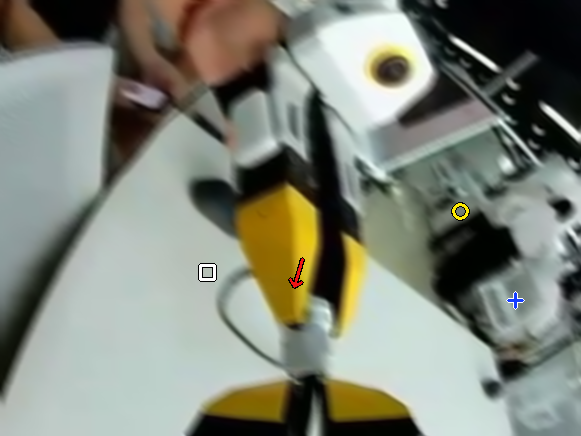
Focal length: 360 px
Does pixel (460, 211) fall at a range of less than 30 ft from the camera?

yes

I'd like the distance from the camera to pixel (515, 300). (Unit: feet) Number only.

8

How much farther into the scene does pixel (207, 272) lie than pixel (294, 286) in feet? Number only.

1

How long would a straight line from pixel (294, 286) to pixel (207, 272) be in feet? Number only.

1

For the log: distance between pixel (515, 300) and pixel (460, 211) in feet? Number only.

6

